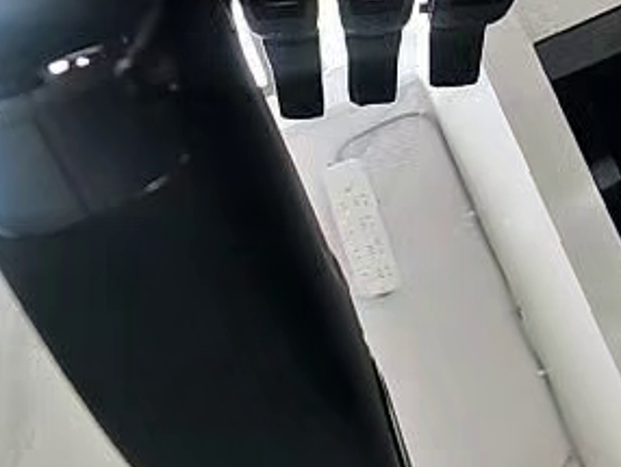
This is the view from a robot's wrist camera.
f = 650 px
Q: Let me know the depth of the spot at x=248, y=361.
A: 2.9 inches
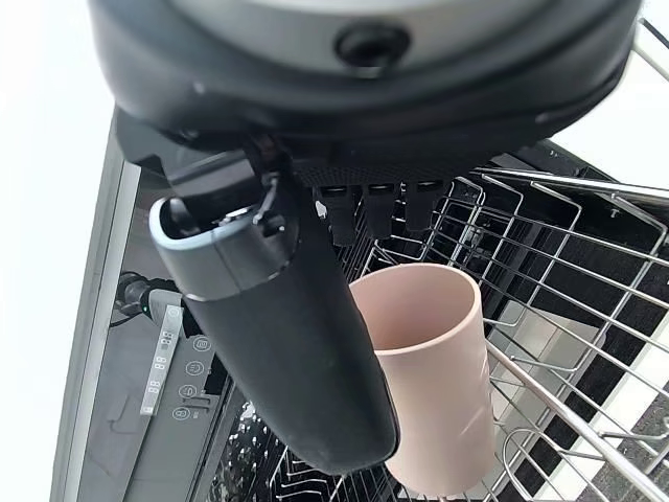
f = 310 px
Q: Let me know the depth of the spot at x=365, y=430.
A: 3.5 inches
